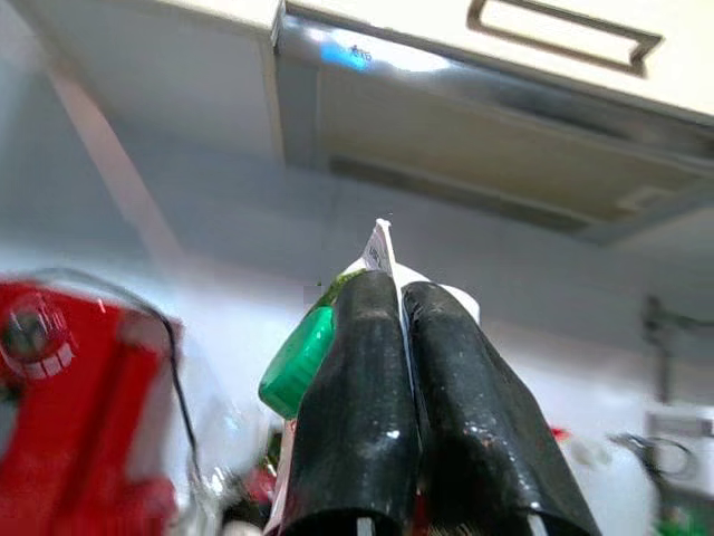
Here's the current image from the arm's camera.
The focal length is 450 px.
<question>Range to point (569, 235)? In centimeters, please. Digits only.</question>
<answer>79.4</answer>
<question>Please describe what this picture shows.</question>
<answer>Two black gripper fingers hold an item with a green cap beside them in what looks like a kitchen, with a range hood and cabinet above and a red appliance on the left.</answer>
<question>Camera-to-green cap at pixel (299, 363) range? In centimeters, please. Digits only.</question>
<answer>9.9</answer>
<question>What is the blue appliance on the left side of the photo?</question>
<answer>The appliance on the left is red, not blue, and I can't tell exactly what it is.</answer>
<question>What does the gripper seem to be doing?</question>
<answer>It seems to be holding or picking up an item in a kitchen.</answer>
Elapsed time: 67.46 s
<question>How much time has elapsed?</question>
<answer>The elapsed time is 67.46 s.</answer>
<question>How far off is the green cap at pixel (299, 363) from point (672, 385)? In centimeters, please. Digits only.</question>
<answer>85.0</answer>
